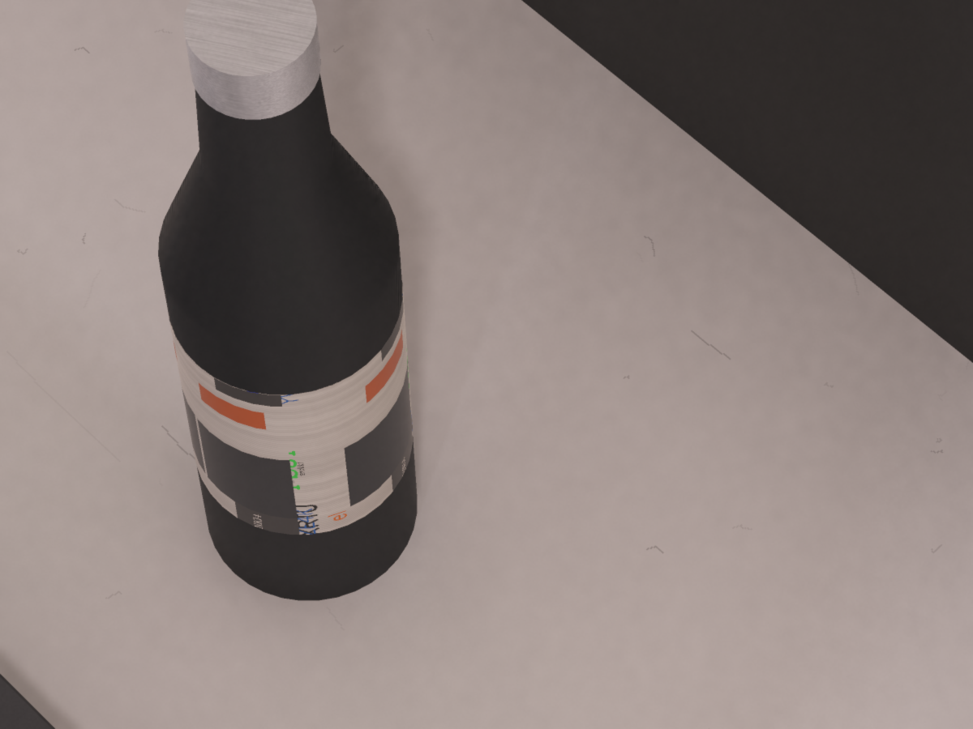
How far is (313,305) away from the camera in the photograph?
2.675ft

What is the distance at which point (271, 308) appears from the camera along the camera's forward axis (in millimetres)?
813

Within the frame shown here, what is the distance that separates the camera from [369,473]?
891 mm

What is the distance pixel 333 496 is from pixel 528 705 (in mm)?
85

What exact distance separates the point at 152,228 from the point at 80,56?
69mm

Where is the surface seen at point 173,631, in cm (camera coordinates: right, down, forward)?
(-8.7, 7.4, 93.6)

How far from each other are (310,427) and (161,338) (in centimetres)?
14.0

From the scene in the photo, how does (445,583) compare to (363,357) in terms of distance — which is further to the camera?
(445,583)

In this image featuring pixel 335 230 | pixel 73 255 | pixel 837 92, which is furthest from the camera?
pixel 73 255

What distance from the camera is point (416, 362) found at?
97.9cm

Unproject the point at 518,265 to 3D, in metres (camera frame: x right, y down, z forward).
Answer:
(0.009, -0.029, 0.996)

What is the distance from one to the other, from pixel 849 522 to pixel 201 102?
267 mm

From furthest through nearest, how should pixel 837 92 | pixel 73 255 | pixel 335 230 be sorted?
1. pixel 73 255
2. pixel 837 92
3. pixel 335 230

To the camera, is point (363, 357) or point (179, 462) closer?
point (363, 357)

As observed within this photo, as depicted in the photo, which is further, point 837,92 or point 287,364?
point 837,92

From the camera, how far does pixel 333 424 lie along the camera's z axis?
859 millimetres

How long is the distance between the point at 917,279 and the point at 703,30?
9.5cm

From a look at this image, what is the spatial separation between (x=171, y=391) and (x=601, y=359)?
0.125 metres

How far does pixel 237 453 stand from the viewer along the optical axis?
34.40 inches

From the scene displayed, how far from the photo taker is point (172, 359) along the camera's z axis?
98.1cm

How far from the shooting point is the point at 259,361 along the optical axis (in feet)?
2.716

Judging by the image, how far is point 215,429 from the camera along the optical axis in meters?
0.871

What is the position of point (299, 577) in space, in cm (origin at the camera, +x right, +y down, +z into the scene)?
(-5.2, 5.9, 92.8)
